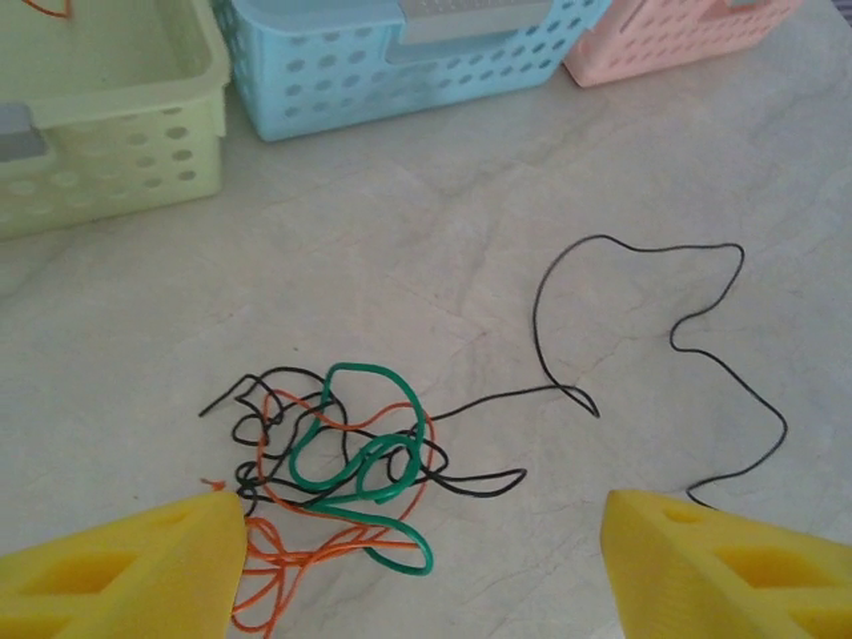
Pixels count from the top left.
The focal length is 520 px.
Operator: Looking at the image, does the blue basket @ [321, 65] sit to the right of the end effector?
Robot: no
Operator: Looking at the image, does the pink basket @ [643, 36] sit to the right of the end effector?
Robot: yes
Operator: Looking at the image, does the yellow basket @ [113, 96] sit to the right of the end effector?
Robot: no
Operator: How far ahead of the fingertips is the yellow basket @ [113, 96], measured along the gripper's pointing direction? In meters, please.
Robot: 0.117
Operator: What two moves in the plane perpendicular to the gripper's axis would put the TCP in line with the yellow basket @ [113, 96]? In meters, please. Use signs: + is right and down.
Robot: [-0.100, -0.064]
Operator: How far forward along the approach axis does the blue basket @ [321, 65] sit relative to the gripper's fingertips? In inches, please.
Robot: 7.4
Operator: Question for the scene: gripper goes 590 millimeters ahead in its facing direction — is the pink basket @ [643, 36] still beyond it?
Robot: no
